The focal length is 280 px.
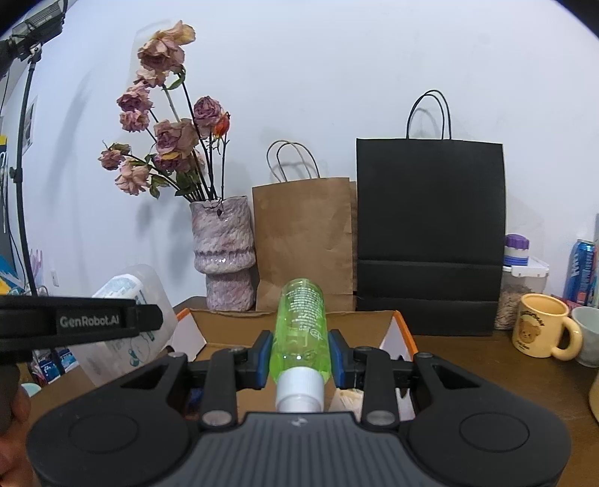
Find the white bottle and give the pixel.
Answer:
(146,347)

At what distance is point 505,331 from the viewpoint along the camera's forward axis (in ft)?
1.34

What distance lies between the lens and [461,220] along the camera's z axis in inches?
15.31

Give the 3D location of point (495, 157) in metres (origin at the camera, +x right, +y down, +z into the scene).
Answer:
(0.315, -0.183, 0.340)

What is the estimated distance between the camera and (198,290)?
748mm

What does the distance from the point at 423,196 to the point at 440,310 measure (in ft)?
0.63

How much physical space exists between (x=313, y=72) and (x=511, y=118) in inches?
17.24

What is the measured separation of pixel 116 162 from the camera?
0.53 meters

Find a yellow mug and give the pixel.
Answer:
(543, 332)

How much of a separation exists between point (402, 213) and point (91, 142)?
1110 millimetres

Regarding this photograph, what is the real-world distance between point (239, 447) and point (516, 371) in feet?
1.41

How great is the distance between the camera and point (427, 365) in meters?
0.08

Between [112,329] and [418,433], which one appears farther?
[112,329]

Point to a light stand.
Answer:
(18, 177)

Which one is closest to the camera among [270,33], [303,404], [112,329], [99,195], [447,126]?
[303,404]

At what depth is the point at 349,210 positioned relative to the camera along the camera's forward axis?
509 mm

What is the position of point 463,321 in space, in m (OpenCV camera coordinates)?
(0.282, 0.087, 0.418)

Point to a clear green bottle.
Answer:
(301, 326)

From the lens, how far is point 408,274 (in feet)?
1.44

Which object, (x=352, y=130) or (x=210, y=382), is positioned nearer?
(x=210, y=382)

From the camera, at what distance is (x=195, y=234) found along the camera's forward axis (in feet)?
1.79
